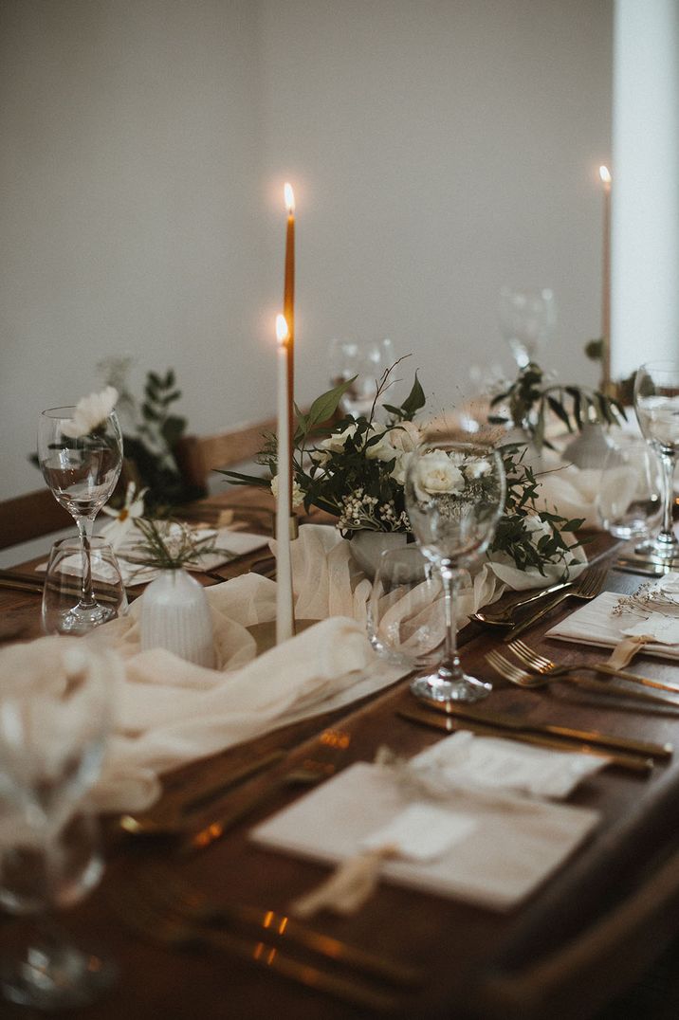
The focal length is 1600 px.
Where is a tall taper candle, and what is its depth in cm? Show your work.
Position in the image: (289, 306)
Edges: (289, 184), (289, 508)
Apparent size = 508 - 184 = 324 px
Real size ≈ 26.2 cm
Depth = focal length · real size / apparent size = 1600 · 26.2 / 324 = 129.4 cm
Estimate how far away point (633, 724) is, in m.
1.19
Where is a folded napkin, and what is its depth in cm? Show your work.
Position in the image: (425, 839)
Edges: (253, 829), (578, 845)
Apparent size = √((578 - 253)² + (845 - 829)²) = 325 px
Real size ≈ 20.9 cm
Depth = focal length · real size / apparent size = 1600 · 20.9 / 325 = 102.9 cm
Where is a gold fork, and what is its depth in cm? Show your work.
Position in the image: (266, 926)
Edges: (135, 882), (421, 981)
Apparent size = √((421 - 135)² + (981 - 882)²) = 303 px
Real size ≈ 18.2 cm
Depth = focal length · real size / apparent size = 1600 · 18.2 / 303 = 96.1 cm
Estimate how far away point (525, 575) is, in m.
1.49
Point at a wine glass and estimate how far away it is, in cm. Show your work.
Position in the image: (452, 538)
Edges: (450, 700), (454, 443)
Apparent size = √((454 - 450)² + (700 - 443)²) = 257 px
Real size ≈ 20.1 cm
Depth = focal length · real size / apparent size = 1600 · 20.1 / 257 = 125.1 cm
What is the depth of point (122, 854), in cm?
103.3
